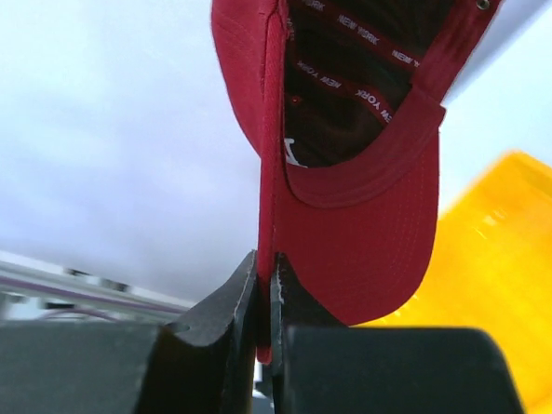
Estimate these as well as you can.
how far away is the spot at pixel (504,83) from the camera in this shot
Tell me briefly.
In camera coordinates, the spot at pixel (504,83) has a depth of 579 mm.
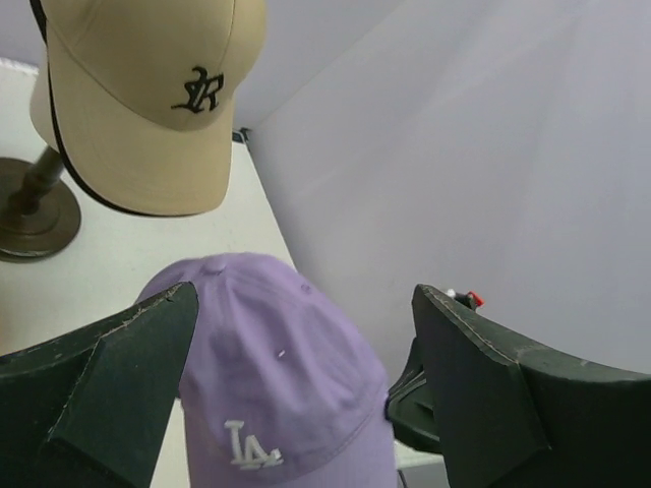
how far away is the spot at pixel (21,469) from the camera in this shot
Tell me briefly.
In camera coordinates, the spot at pixel (21,469) has a depth of 67 mm.
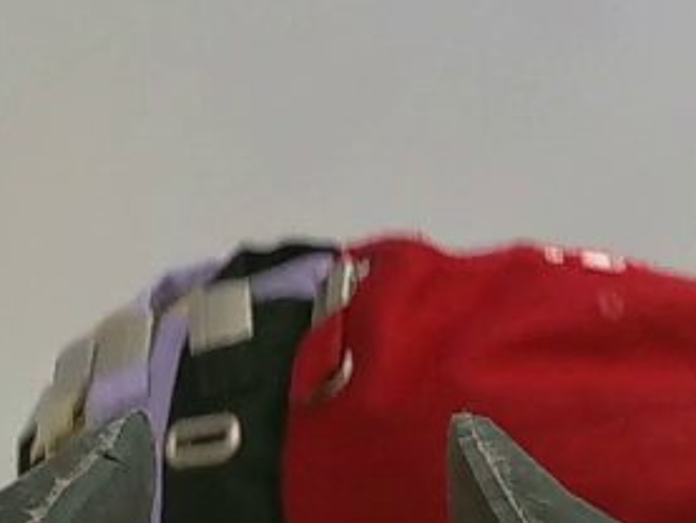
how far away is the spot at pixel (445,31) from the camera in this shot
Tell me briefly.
In camera coordinates, the spot at pixel (445,31) has a depth of 604 mm.
